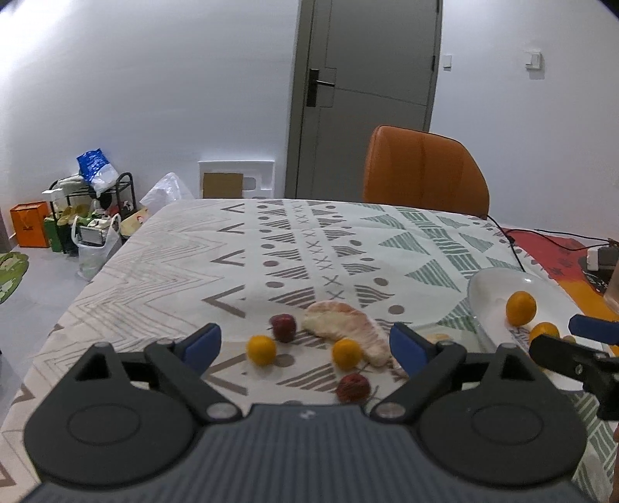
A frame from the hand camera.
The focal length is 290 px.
Does nudging the red fruit @ (283, 327) toward the left edge of the picture mean closing in on the orange @ (520, 308) sideways?
no
Pulling the orange @ (520, 308) toward the side edge of the photo it's closest to: right or left?
right
